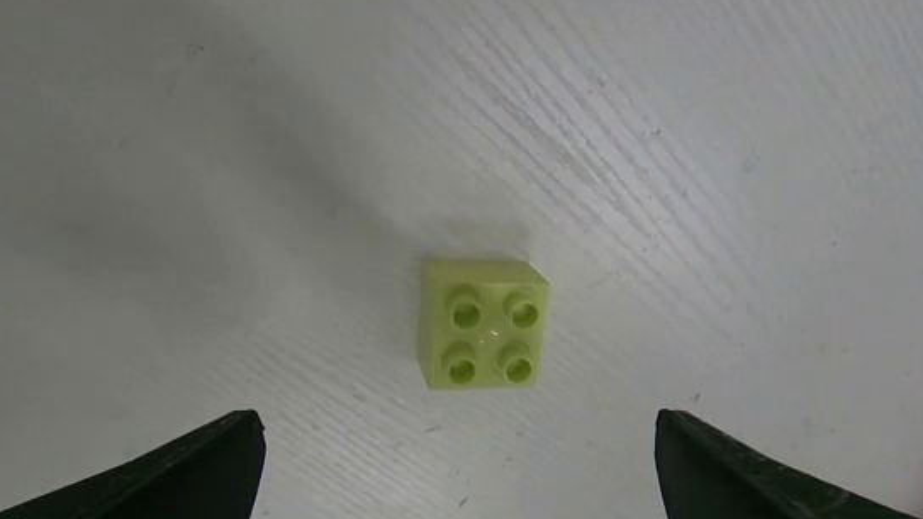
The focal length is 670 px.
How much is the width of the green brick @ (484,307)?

0.033 m

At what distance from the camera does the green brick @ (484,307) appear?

0.177 m

